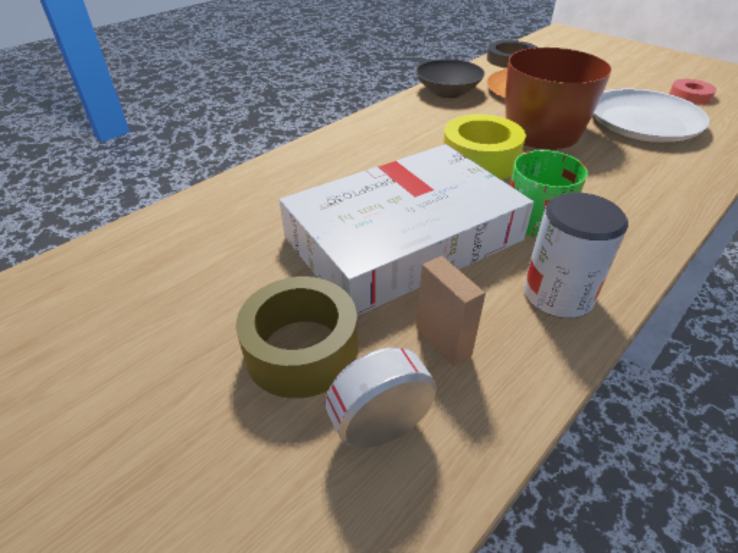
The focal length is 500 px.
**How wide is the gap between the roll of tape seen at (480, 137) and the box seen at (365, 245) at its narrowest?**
2.5 centimeters

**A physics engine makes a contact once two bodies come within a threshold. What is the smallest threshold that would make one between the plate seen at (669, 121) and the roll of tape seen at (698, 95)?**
4.6 centimeters

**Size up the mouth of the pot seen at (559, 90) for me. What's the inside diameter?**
14.5 centimeters

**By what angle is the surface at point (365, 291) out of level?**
90°

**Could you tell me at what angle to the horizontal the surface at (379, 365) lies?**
2°

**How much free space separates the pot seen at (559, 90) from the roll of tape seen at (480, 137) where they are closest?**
2.5 centimeters

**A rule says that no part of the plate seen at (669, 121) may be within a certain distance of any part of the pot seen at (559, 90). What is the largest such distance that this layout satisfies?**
2.4 centimeters

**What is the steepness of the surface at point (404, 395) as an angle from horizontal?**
90°

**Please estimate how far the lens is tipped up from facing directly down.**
47°

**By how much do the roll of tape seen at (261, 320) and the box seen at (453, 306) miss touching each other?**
6.2 centimeters

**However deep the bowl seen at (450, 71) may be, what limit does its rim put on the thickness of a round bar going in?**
12.2 centimeters

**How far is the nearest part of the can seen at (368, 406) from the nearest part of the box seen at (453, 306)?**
4.9 centimeters

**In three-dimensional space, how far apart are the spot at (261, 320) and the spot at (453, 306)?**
18.0 centimeters

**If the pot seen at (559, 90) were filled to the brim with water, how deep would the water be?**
10.3 centimeters

